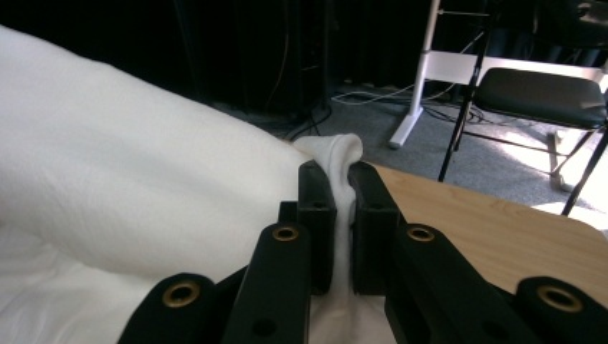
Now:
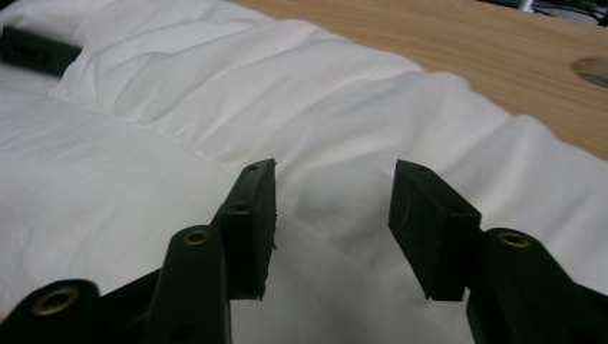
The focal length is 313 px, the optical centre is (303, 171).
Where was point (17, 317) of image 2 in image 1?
on the gripper
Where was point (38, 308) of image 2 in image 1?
on the gripper
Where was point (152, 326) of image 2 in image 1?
on the gripper
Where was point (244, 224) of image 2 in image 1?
on the gripper
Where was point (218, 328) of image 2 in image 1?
on the gripper
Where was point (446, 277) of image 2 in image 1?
on the gripper
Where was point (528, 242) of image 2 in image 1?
on the gripper
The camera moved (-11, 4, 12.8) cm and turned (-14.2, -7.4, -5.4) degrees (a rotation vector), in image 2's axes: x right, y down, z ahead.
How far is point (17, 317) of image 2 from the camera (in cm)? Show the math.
Match in image 1: it moves with the camera, so can't triangulate
Depth by eye ≈ 5.4 cm
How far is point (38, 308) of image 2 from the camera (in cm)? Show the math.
Match in image 1: it moves with the camera, so can't triangulate
Depth by eye ≈ 5.6 cm
